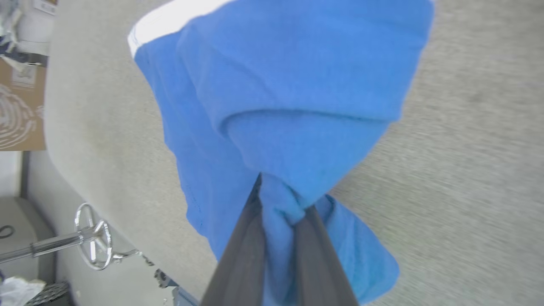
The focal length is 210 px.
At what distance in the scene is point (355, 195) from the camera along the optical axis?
135 mm

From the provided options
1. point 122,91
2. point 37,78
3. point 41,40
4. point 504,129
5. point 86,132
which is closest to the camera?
point 504,129

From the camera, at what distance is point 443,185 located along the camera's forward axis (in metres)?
0.114

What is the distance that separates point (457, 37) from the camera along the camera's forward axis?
0.109 m

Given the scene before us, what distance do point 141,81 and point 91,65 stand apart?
4.63 inches

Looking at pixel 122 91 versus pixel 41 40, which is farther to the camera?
pixel 41 40

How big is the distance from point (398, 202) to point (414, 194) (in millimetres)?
10

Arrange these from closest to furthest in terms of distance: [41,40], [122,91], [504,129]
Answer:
[504,129] → [122,91] → [41,40]

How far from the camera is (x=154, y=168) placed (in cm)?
22.1

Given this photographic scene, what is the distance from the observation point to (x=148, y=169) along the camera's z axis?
8.90 inches

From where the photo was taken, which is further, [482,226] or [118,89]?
[118,89]

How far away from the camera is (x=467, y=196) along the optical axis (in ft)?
0.360

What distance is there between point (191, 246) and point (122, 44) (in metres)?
0.235

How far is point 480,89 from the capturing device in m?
0.106

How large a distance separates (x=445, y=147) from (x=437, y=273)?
0.237ft

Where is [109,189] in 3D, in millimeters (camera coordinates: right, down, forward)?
(-216, 51, 274)

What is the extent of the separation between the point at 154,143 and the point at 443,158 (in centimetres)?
24.0

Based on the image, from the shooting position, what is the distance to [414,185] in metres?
0.120

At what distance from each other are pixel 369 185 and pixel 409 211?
0.084 feet

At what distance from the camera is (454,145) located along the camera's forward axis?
0.365 feet

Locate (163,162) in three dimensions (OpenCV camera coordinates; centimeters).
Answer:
(-11.0, 1.1, 21.3)

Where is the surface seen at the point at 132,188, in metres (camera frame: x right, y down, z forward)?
(-0.166, 0.044, 0.246)

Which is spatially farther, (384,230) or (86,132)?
(86,132)
